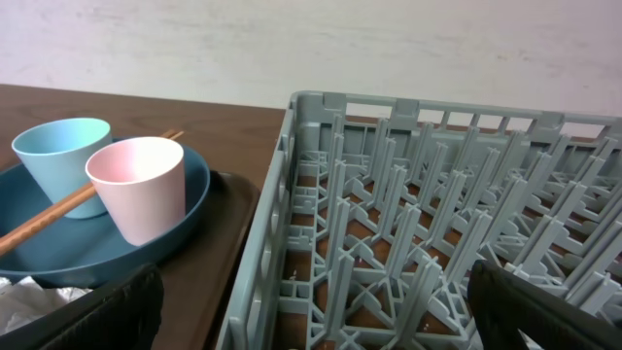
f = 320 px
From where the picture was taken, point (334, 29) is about 53 cm away.
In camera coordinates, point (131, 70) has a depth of 59 cm.
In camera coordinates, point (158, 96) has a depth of 62 cm.
